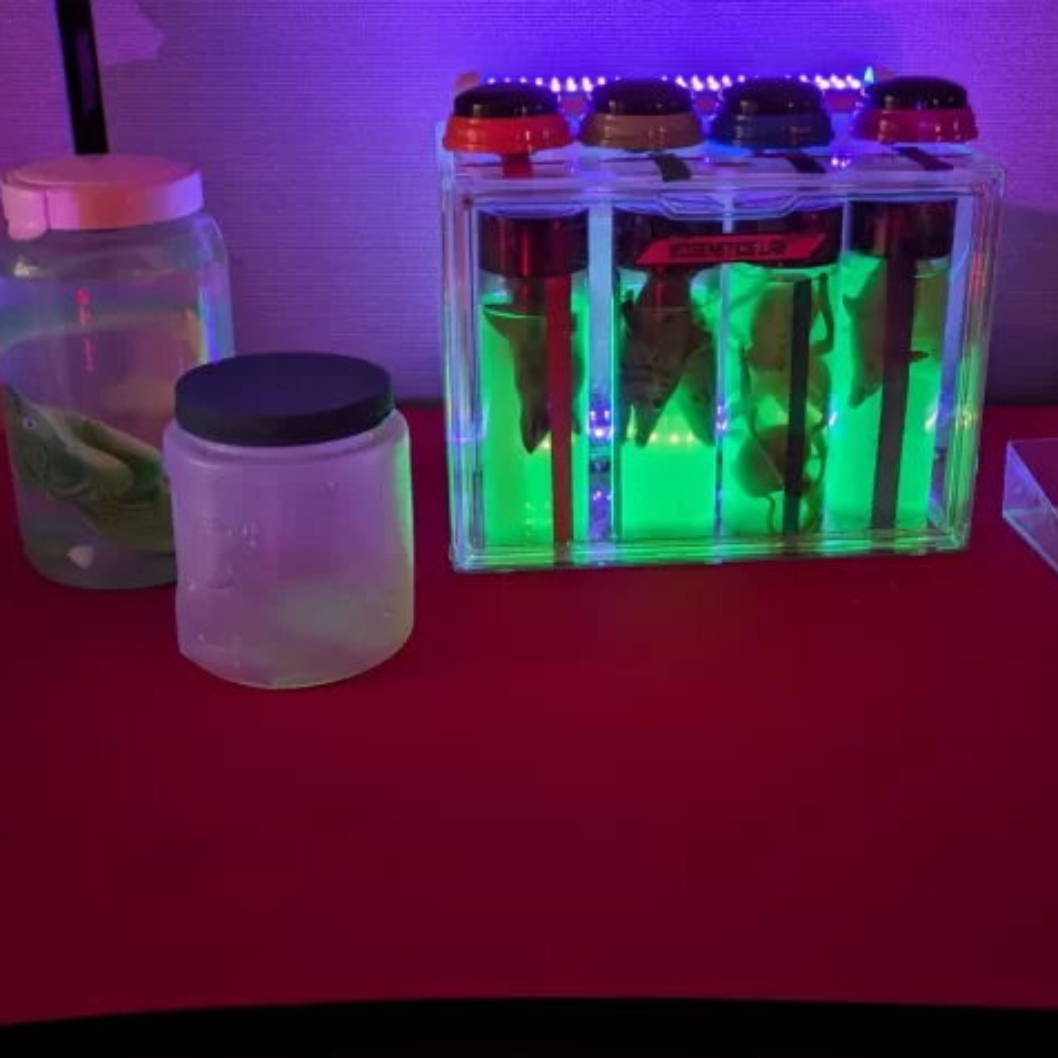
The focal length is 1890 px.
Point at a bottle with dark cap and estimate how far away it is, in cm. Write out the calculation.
Location: (527, 314)
Edge pixels: (514, 83), (541, 545)
Size in the image = sqrt((541 - 514)**2 + (545 - 83)**2) = 463 px
Physical size ~ 25.1 cm
Depth = focal length * physical size / size in the image = 1890 * 25.1 / 463 = 102.5 cm
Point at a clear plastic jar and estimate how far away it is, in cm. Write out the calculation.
Location: (101, 354)
Edge pixels: (87, 585), (110, 154)
Size in the image = sqrt((110 - 87)**2 + (585 - 154)**2) = 432 px
Physical size ~ 23.8 cm
Depth = focal length * physical size / size in the image = 1890 * 23.8 / 432 = 104.1 cm
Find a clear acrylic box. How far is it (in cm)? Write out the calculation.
Location: (712, 347)
Edge pixels: (445, 370), (987, 325)
Size in the image = sqrt((987 - 445)**2 + (370 - 325)**2) = 544 px
Physical size ~ 30.1 cm
Depth = focal length * physical size / size in the image = 1890 * 30.1 / 544 = 104.6 cm
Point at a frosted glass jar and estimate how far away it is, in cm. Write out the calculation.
Location: (292, 518)
Edge pixels: (283, 354), (301, 683)
Size in the image = sqrt((301 - 283)**2 + (683 - 354)**2) = 329 px
Physical size ~ 16.4 cm
Depth = focal length * physical size / size in the image = 1890 * 16.4 / 329 = 94.2 cm
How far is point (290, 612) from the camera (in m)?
0.939
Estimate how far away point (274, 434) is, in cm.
91.2
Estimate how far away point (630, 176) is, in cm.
100.5
